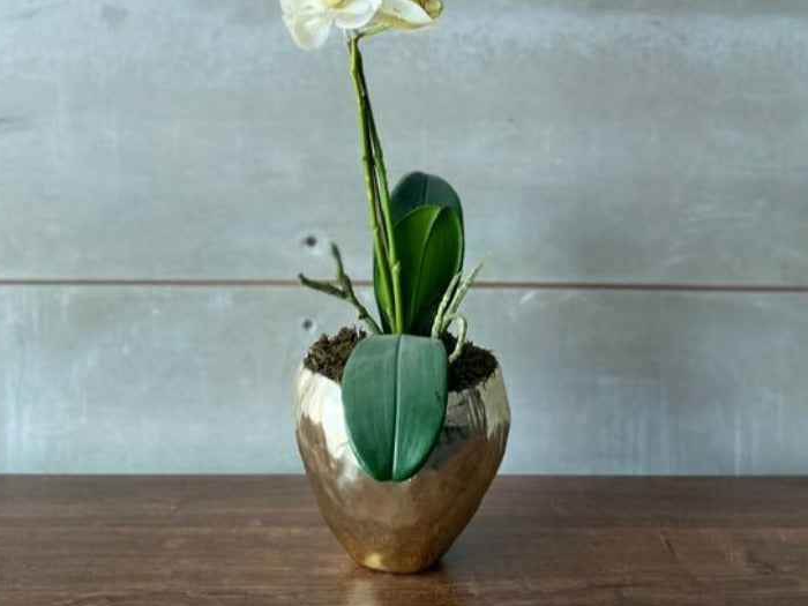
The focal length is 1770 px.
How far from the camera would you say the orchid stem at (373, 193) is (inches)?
41.8
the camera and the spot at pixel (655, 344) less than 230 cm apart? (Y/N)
Y.
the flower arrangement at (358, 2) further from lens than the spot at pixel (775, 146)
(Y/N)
N.
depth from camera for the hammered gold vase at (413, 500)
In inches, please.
40.9
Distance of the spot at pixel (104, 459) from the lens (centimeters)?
124.8
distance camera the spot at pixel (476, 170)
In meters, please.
1.241
